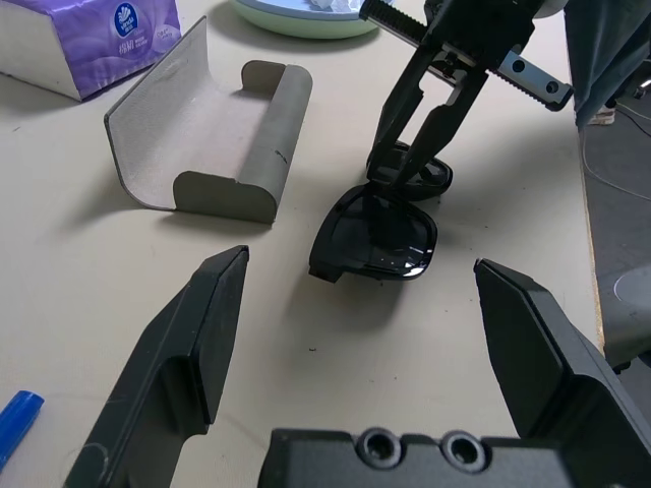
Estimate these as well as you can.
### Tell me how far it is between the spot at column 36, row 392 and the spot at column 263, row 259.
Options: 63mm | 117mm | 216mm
117mm

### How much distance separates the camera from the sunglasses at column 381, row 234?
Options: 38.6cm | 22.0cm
22.0cm

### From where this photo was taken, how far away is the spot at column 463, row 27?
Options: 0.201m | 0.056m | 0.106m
0.201m

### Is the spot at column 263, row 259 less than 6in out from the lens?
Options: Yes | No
No

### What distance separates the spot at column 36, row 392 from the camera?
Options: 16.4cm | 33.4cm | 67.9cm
16.4cm

